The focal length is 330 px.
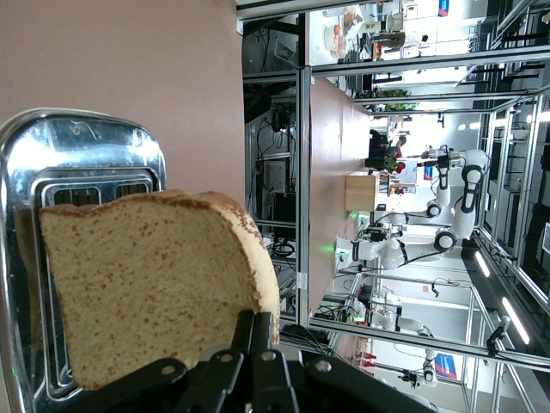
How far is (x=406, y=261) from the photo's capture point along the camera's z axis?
6.593 ft

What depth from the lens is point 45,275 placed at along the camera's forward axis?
22.4 cm

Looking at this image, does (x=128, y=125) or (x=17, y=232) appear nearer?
(x=17, y=232)

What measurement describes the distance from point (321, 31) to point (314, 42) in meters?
0.13

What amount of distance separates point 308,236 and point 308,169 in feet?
1.02

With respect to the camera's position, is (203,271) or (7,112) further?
(7,112)

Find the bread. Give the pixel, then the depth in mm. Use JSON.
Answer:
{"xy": [146, 285], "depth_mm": 177}

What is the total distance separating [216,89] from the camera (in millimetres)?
740

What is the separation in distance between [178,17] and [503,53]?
112.6cm

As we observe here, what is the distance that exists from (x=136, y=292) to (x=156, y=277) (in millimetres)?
18

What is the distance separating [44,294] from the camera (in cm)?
22.4

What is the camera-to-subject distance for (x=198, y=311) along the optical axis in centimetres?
16.6

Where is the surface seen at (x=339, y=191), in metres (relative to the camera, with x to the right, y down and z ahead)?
(0.413, -0.108, 2.193)

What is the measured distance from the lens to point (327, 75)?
1.43 m

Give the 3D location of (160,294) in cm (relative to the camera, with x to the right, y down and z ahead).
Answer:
(-6.2, 4.6, 17.5)

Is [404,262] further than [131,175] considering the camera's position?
Yes

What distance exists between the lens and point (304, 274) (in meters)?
1.61

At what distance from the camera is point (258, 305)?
15.2 cm
